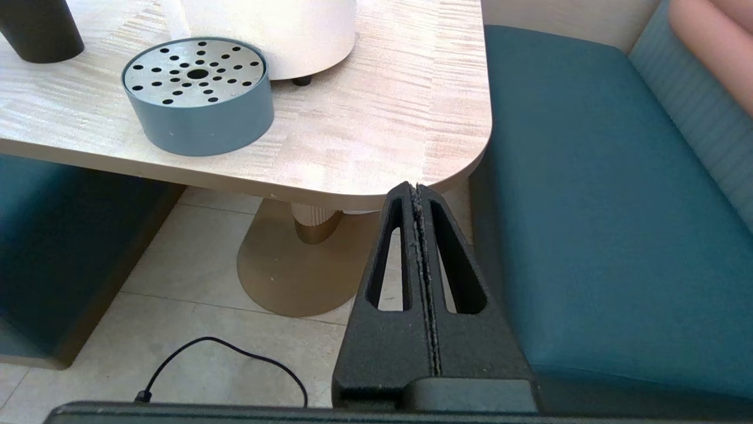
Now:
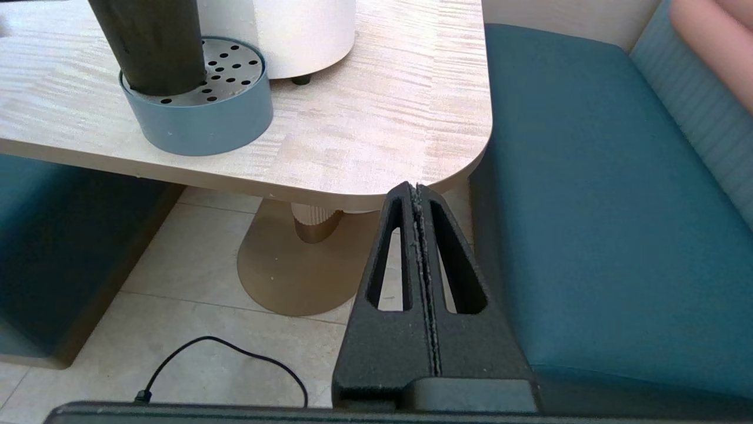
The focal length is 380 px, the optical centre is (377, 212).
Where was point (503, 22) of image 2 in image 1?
[502, 23]
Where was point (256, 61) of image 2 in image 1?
[258, 62]
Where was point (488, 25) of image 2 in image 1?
[487, 26]
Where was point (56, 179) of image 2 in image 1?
[57, 180]
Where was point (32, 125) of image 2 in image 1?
[34, 125]
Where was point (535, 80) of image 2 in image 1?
[534, 82]
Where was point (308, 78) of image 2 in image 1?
[309, 79]
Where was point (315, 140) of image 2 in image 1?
[316, 141]
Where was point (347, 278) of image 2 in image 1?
[347, 279]
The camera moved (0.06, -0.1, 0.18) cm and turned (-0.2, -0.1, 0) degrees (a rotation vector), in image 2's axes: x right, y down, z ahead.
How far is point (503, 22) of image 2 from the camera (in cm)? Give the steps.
Same point in image 1: (502, 23)
Lens distortion: small
Corrected for the turn = (502, 23) rotated by (0.2, 0.1, 0) degrees = (503, 21)
Parallax in y = 21 - 22 = -1 px, too small to triangulate
Depth ≈ 132.0 cm
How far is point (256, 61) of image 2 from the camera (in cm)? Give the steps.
Same point in image 1: (258, 62)
Lens distortion: small
Corrected for the turn = (258, 62) rotated by (0.2, 0.1, 0) degrees = (259, 61)
Parallax in x = 259 - 256 = 3 px, too small to triangulate
Depth ≈ 34.8 cm
